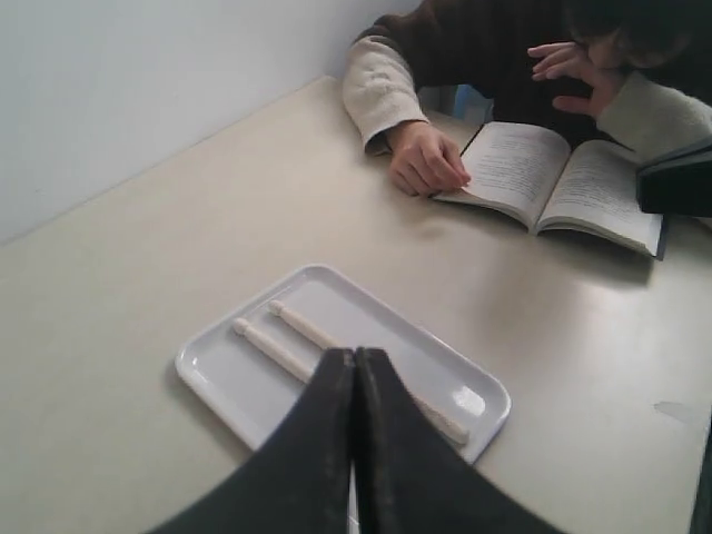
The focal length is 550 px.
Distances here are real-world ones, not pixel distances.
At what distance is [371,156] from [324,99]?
20.3 centimetres

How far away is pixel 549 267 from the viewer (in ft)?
2.067

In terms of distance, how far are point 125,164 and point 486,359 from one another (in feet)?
1.695

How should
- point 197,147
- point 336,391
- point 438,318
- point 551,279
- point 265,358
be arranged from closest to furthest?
point 336,391 → point 265,358 → point 438,318 → point 551,279 → point 197,147

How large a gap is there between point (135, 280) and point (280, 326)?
172 millimetres

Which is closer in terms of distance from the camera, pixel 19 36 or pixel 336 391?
pixel 336 391

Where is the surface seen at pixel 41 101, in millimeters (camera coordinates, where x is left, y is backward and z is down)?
(332, -588, -150)

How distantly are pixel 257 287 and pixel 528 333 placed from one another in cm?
28.5

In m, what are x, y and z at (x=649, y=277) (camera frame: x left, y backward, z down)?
(-0.333, -0.623, 0.040)

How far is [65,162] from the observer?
0.645 meters

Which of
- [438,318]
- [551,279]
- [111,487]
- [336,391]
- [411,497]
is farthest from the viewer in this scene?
[551,279]

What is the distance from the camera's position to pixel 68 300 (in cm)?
56.4

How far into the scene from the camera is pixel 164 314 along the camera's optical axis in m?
0.553

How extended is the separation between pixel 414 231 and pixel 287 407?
284 millimetres

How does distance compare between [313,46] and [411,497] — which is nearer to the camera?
[411,497]

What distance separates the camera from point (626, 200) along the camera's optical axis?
26.27 inches

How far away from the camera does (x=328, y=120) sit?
891 mm

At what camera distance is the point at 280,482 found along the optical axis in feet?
0.225

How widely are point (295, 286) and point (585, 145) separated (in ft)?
1.549

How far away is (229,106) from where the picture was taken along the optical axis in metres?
0.841

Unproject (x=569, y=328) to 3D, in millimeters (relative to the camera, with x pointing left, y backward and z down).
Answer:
(-218, -558, 88)

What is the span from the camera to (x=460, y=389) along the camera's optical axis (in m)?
0.494

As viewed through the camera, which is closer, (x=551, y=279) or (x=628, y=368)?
(x=628, y=368)
